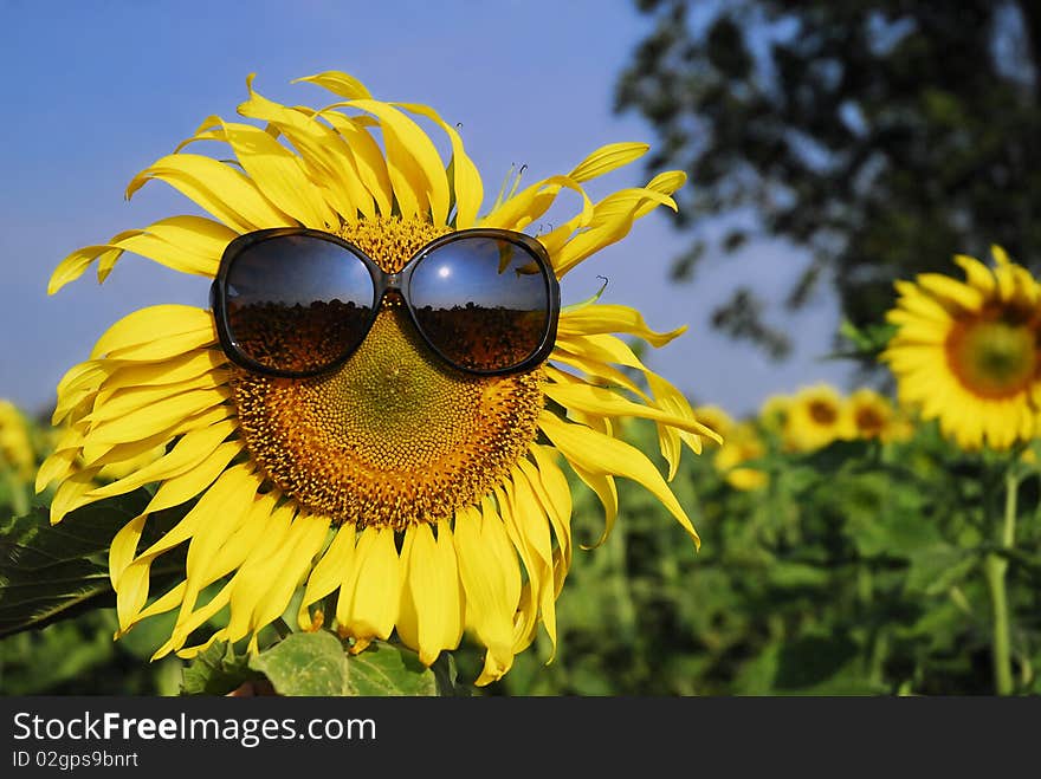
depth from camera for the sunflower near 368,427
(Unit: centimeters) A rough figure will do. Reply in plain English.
Depth: 75cm.
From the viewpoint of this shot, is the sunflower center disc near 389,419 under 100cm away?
yep
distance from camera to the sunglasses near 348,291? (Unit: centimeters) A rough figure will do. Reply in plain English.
Estimated at 73cm.
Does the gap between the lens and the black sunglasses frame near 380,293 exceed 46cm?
yep
